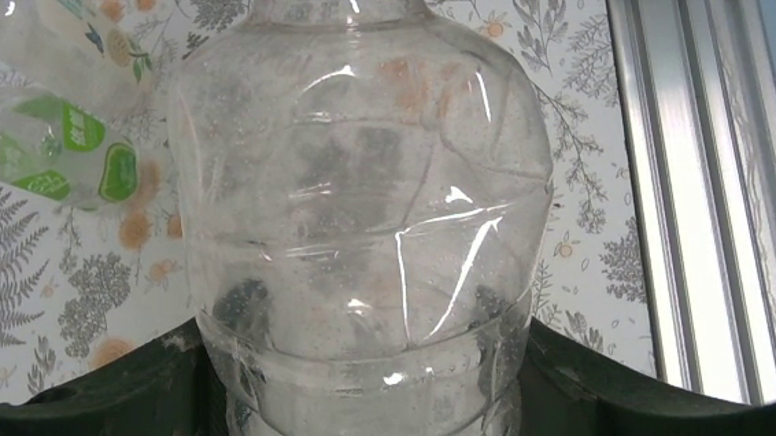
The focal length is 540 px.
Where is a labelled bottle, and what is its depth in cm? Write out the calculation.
Location: (25, 139)
Endpoints: (16, 186), (47, 92)
Size in the image = √((47 − 16)² + (186 − 92)²) = 99 px
Physical size ≈ 6.5 cm
Distance from the camera = focal length × physical size / size in the image = 540 × 6.5 / 99 = 35.5 cm
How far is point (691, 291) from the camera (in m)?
0.32
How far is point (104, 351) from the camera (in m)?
0.41
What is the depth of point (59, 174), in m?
0.35
